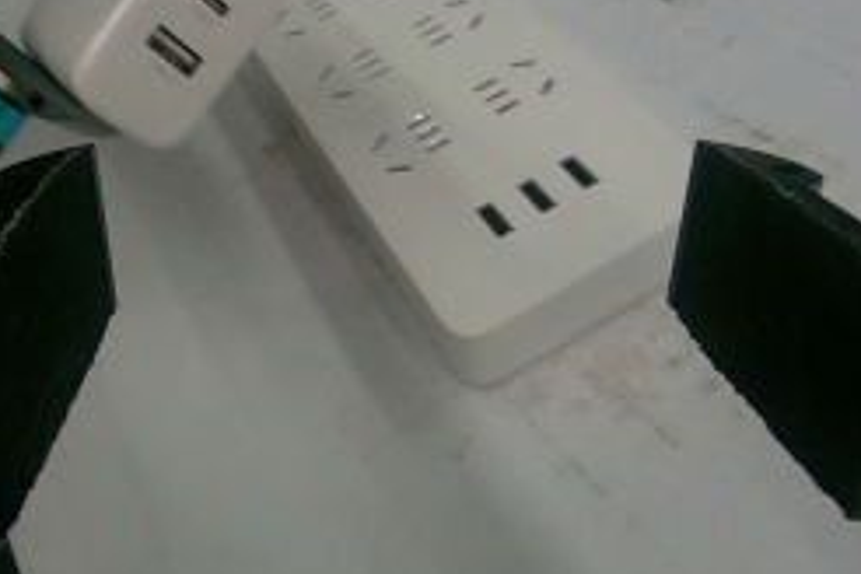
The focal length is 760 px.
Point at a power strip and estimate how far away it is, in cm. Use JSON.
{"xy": [509, 169], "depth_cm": 22.3}
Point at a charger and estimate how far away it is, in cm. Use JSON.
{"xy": [155, 8], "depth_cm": 15.4}
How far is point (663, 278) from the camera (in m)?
0.21
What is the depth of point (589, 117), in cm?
22.6
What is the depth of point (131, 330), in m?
0.26
